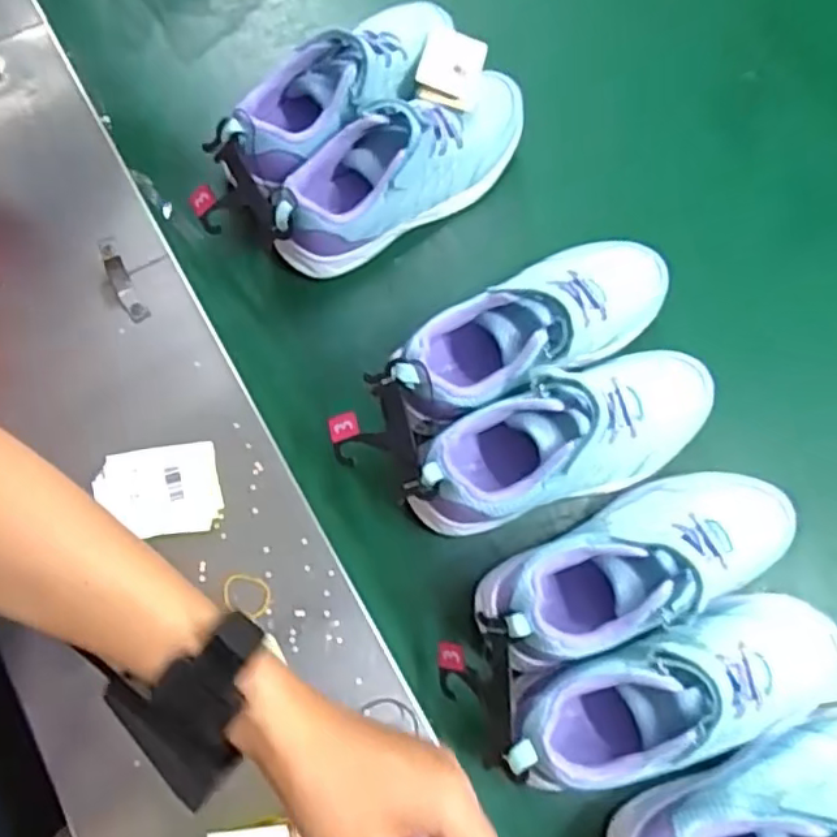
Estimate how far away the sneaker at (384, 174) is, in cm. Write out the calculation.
Edges: (273, 238), (522, 102)
True size across the line of sight: about 23.0 cm
Size in pixels = sqrt((522 - 273)^2 + (238 - 102)^2) = 284 px
Focal length: about 730 px
Depth = focal length * true size / size in pixels = 730 * 23.0 / 284 = 59.1 cm
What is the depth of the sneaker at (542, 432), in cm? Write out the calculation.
Edges: (406, 493), (714, 399)
True size across the line of sight: about 23.3 cm
Size in pixels = sqrt((714 - 406)^2 + (493 - 399)^2) = 322 px
Depth = focal length * true size / size in pixels = 730 * 23.3 / 322 = 52.8 cm
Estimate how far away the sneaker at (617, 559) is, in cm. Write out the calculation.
Edges: (507, 639), (777, 488)
True size across the line of sight: about 21.3 cm
Size in pixels = sqrt((777 - 507)^2 + (639 - 488)^2) = 309 px
Depth = focal length * true size / size in pixels = 730 * 21.3 / 309 = 50.3 cm
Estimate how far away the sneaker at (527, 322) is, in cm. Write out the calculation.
Edges: (407, 397), (667, 266)
True size across the line of sight: about 22.3 cm
Size in pixels = sqrt((667 - 407)^2 + (397 - 266)^2) = 291 px
Depth = focal length * true size / size in pixels = 730 * 22.3 / 291 = 55.9 cm
